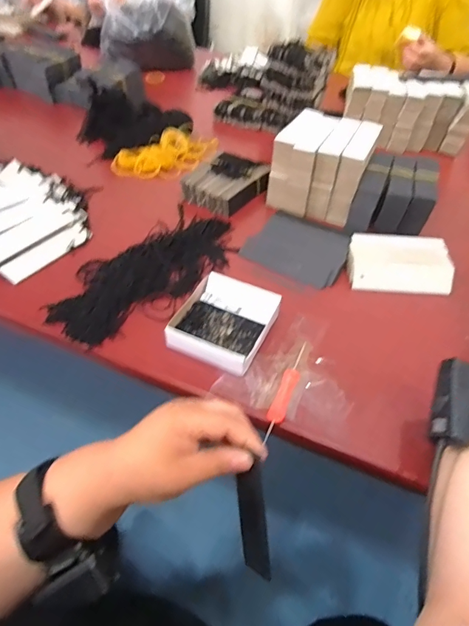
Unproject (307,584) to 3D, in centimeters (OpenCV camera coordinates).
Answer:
(15.7, 58.7, 91.4)

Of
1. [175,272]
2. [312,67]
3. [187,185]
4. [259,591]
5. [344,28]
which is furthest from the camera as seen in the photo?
[344,28]

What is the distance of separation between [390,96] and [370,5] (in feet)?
2.245

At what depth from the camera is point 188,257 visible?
57.0 centimetres

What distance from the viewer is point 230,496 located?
0.998 m

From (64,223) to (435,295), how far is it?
1.669 ft

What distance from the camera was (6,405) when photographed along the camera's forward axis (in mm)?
1464

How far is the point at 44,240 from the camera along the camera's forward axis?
0.574m

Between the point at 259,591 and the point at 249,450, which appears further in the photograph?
the point at 259,591

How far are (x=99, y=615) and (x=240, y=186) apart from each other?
1.836 ft

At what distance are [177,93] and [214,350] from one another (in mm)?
861

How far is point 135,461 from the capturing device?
330 mm

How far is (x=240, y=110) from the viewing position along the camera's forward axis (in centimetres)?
87.1

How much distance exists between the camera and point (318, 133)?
24.80 inches

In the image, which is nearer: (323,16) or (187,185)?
(187,185)

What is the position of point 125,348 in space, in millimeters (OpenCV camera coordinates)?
(-121, 40, 470)

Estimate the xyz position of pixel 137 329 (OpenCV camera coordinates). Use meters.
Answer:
(-0.112, 0.019, 0.490)

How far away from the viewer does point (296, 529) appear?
0.971 m

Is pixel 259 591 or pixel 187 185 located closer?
pixel 187 185

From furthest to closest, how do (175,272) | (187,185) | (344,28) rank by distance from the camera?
(344,28) > (187,185) > (175,272)

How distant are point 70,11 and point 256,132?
105.6 cm

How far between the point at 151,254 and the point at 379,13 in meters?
1.192

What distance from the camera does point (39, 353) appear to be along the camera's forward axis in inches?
59.80
